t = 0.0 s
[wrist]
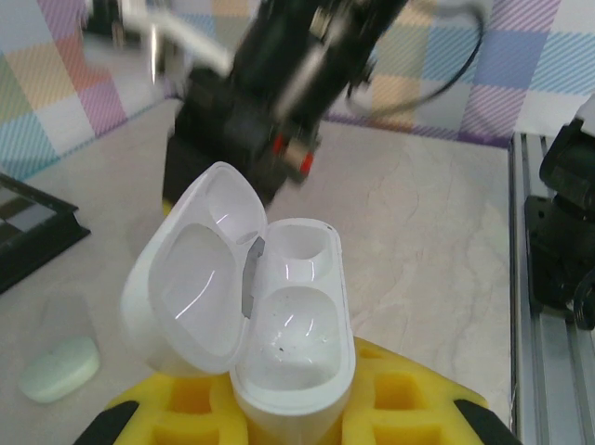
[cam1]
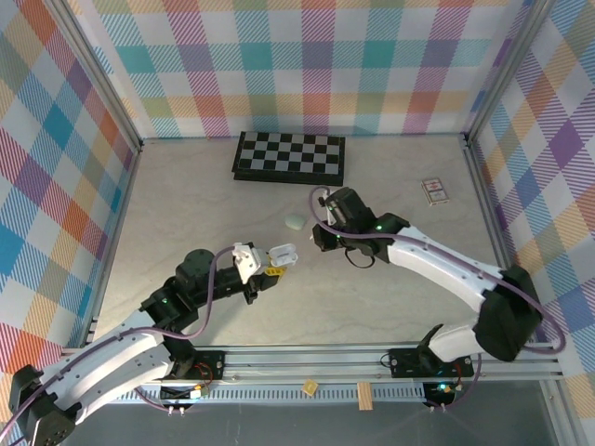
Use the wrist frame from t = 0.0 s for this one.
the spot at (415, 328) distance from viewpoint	0.347 m
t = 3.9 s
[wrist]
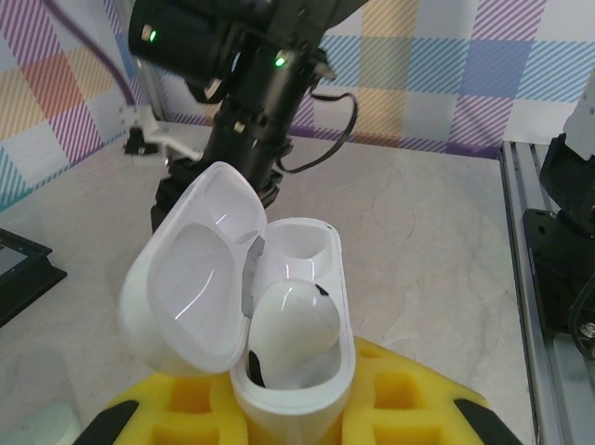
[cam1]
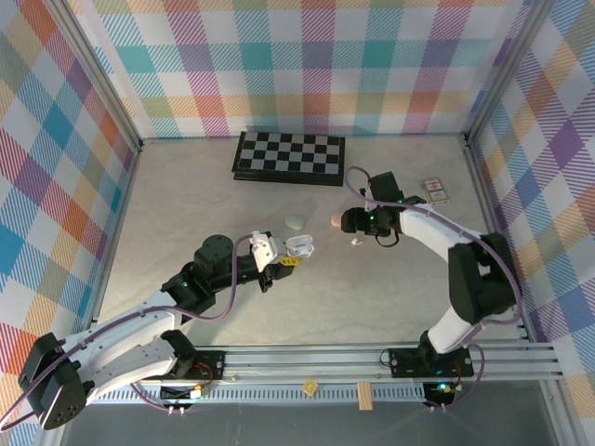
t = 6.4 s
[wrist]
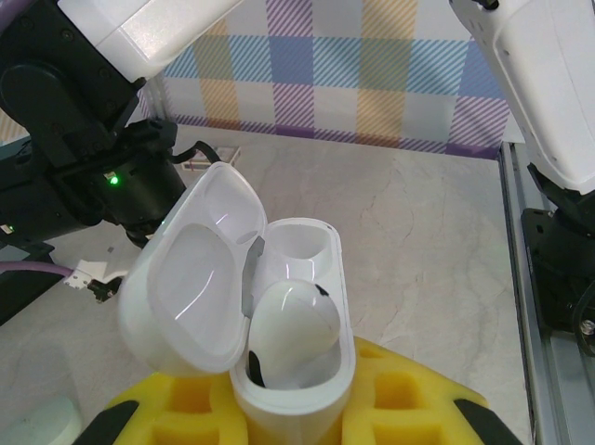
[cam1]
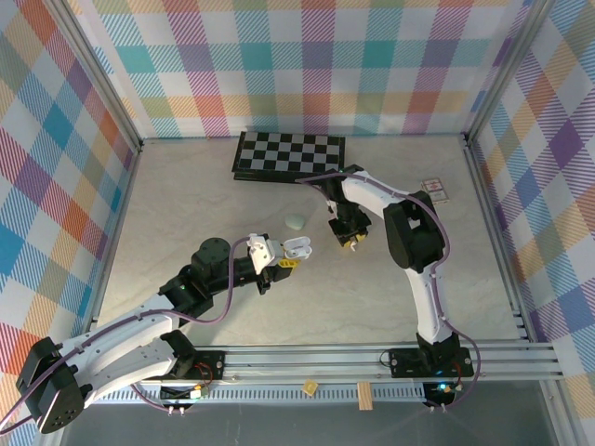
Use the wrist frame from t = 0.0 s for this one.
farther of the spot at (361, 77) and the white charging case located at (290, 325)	the spot at (361, 77)
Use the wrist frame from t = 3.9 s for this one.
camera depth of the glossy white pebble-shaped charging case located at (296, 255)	0.095 m
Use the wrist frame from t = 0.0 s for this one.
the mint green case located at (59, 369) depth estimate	0.299 m
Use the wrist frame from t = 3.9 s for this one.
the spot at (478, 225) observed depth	0.469 m
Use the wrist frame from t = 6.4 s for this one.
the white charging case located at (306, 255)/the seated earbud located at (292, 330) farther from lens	the white charging case
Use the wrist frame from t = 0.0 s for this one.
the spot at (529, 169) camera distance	0.556 m
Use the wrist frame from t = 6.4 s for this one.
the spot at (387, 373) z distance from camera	0.068 m
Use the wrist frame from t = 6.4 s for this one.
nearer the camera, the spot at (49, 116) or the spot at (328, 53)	the spot at (49, 116)
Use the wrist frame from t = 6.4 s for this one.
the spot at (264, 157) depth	0.649 m
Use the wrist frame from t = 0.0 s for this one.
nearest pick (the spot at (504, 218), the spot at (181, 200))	the spot at (181, 200)
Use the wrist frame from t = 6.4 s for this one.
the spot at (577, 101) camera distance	0.246 m
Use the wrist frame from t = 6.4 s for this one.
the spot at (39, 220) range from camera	0.246 m
